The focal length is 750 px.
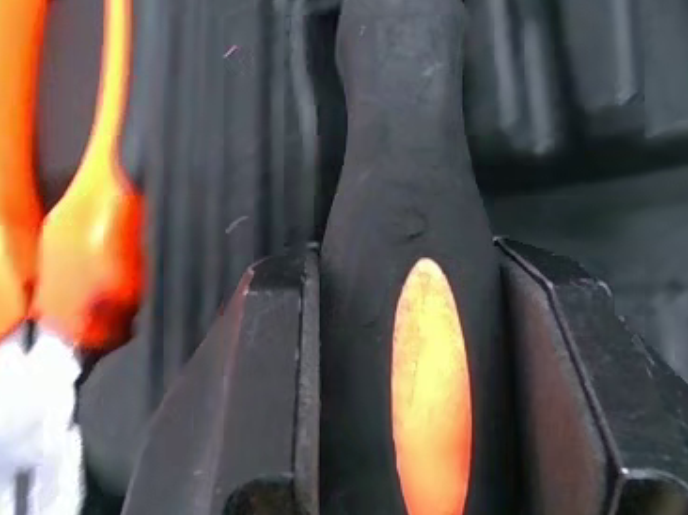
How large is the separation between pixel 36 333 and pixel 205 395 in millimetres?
69

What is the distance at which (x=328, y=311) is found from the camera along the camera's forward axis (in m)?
0.083

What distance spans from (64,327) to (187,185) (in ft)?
0.108

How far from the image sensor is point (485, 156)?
10.7 cm

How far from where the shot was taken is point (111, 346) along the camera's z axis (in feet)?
0.406

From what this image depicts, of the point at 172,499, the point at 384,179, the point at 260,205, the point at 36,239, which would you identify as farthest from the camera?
the point at 36,239

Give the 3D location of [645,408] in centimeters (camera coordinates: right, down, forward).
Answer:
(2.6, 1.3, 6.4)

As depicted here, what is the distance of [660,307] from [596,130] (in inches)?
0.99

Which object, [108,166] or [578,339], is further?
[108,166]

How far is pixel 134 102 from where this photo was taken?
12.5 cm

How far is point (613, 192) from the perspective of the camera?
10.1 centimetres

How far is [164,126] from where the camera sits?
120 mm

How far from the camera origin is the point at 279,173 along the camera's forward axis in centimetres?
11.2

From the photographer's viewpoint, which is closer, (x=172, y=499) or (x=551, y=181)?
(x=172, y=499)

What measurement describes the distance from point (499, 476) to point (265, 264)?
3.5cm

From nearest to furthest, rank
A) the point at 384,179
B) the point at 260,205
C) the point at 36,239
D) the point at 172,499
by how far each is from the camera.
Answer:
the point at 172,499 < the point at 384,179 < the point at 260,205 < the point at 36,239

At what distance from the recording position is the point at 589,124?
0.333 feet

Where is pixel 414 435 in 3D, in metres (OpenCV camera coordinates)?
(0.007, 0.018, 0.077)

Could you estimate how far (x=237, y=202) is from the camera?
0.365 ft

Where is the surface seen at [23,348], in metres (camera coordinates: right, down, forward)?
(-0.054, 0.015, 0.126)

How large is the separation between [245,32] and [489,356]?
69mm
